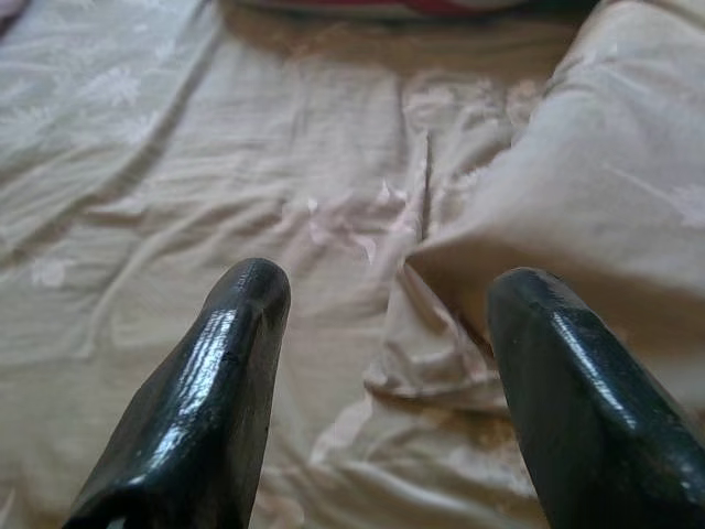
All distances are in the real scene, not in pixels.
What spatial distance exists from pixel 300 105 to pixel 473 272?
1.152 ft

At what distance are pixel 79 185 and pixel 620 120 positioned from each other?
1.680 feet

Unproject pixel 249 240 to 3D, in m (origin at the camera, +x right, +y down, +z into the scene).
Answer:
(-0.098, -0.023, 0.417)

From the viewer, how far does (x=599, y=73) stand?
0.420m

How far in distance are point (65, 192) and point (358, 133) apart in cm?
31.7

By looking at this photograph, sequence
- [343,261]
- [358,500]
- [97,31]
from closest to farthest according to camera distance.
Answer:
[358,500] < [343,261] < [97,31]

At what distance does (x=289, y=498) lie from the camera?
0.290 metres

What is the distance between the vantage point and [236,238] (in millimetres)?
419

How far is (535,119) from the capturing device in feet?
1.370

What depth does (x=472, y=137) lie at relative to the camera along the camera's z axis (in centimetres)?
51.8

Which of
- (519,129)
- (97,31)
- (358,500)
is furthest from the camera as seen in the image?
(97,31)

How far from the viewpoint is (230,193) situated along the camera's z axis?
1.496ft

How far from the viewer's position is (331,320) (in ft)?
1.198

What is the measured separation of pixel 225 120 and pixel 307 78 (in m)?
0.134

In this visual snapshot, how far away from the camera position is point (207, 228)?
42.5 cm

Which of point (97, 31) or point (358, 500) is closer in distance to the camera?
point (358, 500)

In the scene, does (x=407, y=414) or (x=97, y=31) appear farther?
(x=97, y=31)

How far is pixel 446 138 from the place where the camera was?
0.518 metres

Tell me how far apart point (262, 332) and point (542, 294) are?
5.2 centimetres

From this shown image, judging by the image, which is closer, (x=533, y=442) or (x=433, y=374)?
(x=533, y=442)

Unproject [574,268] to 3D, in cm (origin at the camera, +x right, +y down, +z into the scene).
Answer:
(13.9, 0.2, 28.2)

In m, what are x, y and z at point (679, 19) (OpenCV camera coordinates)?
(0.352, -0.267, 0.482)

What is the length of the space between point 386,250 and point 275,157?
7.05 inches
